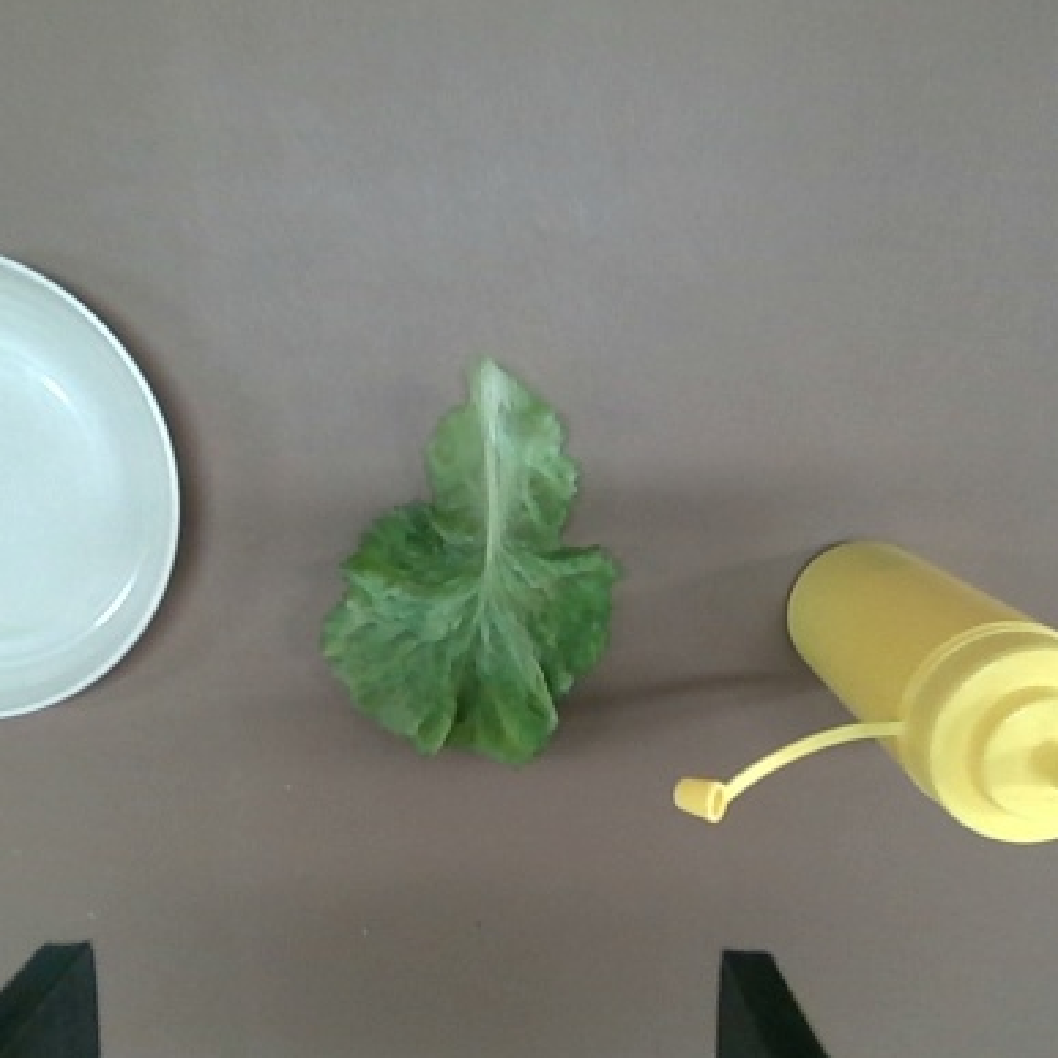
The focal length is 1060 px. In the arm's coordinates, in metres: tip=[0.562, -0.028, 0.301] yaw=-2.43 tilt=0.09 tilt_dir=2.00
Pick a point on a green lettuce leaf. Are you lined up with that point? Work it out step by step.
Green lettuce leaf: at (471, 621)
Where the gripper would land: (472, 596)
Gap right in the picture ≈ -0.001 m
Gap up in the picture ≈ -0.011 m
Picture right, in the arm's axes = (cos(yaw), sin(yaw)) = (cos(-2.43), sin(-2.43)) = (-0.757, -0.653)
Picture up, in the arm's axes = (-sin(yaw), cos(yaw)) = (0.653, -0.757)
Move = gap right · picture right + gap up · picture up = -0.001 · (-0.757, -0.653) + (-0.011) · (0.653, -0.757) = (-0.006, 0.009) m
Target = tip + move = (0.562, -0.028) + (-0.006, 0.009) = (0.556, -0.019) m
Distance to move = √((-0.006)² + 0.009²) = 0.011 m
Lined up (within 0.02 m)? 0.011 < 0.02, so yes
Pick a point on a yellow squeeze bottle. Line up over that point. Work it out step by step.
Yellow squeeze bottle: at (1001, 717)
Where the gripper would land: (472, 596)
Gap right in the picture ≈ 0.153 m
Gap up in the picture ≈ -0.005 m
Picture right, in the arm's axes = (cos(yaw), sin(yaw)) = (cos(-2.43), sin(-2.43)) = (-0.757, -0.653)
Picture up, in the arm's axes = (-sin(yaw), cos(yaw)) = (0.653, -0.757)
Move = gap right · picture right + gap up · picture up = 0.153 · (-0.757, -0.653) + (-0.005) · (0.653, -0.757) = (-0.119, -0.096) m
Target = tip + move = (0.562, -0.028) + (-0.119, -0.096) = (0.443, -0.124) m
Distance to move = √((-0.119)² + (-0.096)²) = 0.153 m
Lined up to begin with (within 0.02 m)? 0.153 ≥ 0.02, so no
